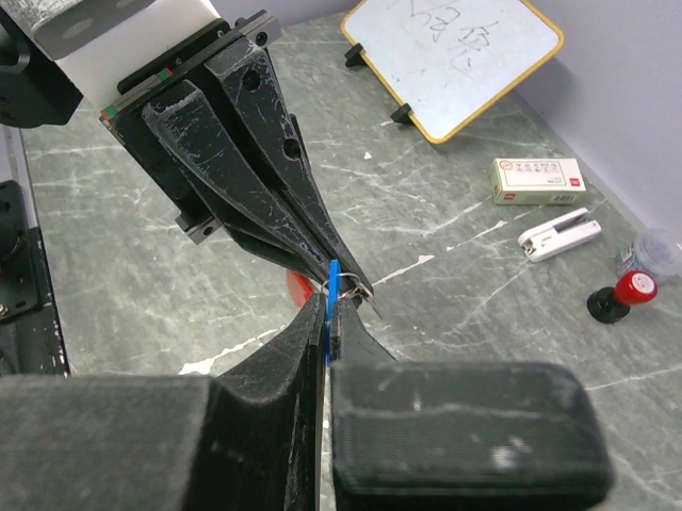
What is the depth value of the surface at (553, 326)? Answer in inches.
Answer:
approximately 19.4 in
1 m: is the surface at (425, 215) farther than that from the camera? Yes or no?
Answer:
no
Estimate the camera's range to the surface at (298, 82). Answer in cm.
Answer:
approximately 67.0 cm
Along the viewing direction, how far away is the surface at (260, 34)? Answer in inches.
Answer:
approximately 6.8 in
